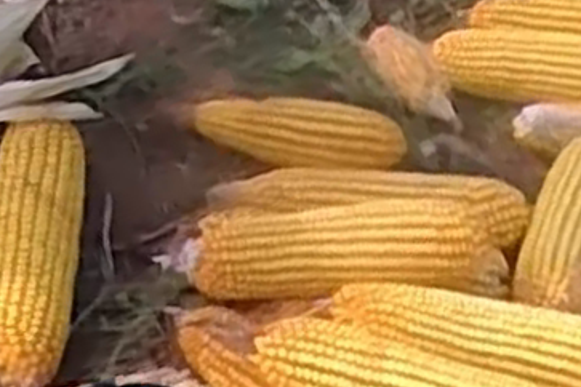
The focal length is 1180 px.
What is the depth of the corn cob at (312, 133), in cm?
89.3
